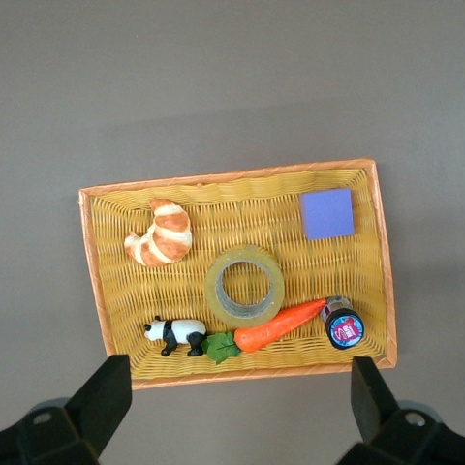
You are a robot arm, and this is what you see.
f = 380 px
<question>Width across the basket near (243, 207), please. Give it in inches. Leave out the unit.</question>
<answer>10.9</answer>
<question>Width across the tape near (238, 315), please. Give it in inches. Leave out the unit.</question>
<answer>4.2</answer>
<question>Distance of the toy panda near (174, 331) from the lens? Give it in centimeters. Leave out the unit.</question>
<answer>53.9</answer>
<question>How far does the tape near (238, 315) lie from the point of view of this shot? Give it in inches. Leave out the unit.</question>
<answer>20.6</answer>
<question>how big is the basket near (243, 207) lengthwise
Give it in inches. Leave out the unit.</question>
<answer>15.7</answer>
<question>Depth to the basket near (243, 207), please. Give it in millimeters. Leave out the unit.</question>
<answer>553</answer>
